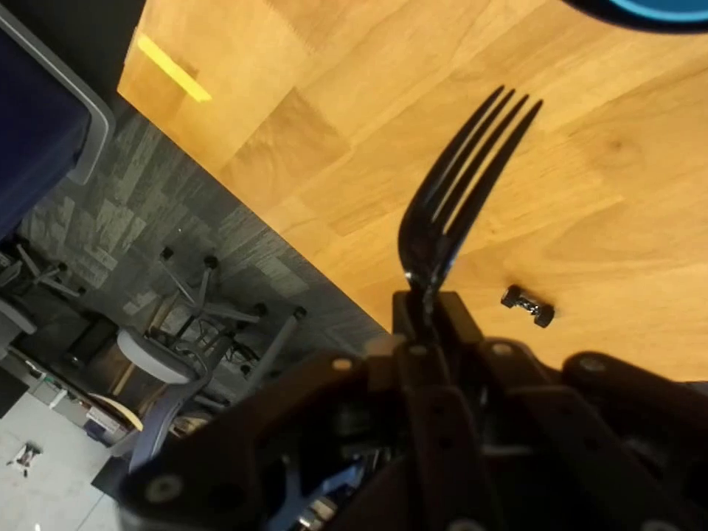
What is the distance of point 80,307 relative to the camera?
5.175m

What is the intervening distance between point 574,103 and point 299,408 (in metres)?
0.339

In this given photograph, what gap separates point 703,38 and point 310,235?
0.443m

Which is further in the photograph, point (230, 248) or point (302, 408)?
point (230, 248)

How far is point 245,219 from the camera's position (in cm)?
228.4

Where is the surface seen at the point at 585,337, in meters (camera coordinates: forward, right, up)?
(0.556, 0.232, -0.073)

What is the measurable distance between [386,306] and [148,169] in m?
1.979

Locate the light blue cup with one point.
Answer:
(687, 9)

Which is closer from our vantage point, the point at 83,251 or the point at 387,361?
the point at 387,361

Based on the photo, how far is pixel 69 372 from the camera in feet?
16.259

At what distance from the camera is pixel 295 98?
495 mm

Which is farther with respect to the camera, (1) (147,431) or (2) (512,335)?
(1) (147,431)

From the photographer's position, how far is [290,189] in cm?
61.1

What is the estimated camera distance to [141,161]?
234.2cm

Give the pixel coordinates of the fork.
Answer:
(436,221)

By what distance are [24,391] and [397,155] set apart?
228.61 inches

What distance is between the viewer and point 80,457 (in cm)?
522.4

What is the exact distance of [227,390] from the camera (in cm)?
473.0

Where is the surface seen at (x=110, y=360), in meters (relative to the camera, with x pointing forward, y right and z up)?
(5.022, -2.313, -0.900)
